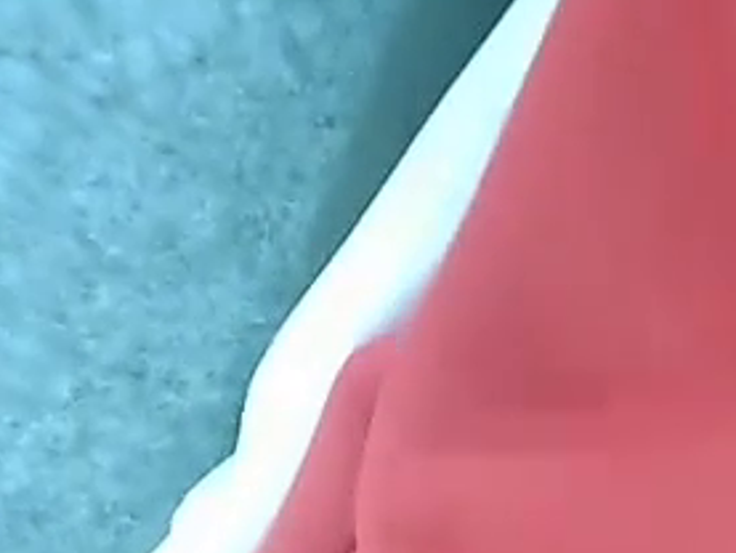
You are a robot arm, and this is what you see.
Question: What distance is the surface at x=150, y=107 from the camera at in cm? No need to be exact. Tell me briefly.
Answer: Approximately 19 centimetres.

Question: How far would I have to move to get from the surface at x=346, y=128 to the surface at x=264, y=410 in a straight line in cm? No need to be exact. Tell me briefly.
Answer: Somewhere around 5 centimetres.

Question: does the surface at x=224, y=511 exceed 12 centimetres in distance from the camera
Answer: yes

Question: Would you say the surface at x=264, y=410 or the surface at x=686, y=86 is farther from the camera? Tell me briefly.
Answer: Probably the surface at x=264, y=410.

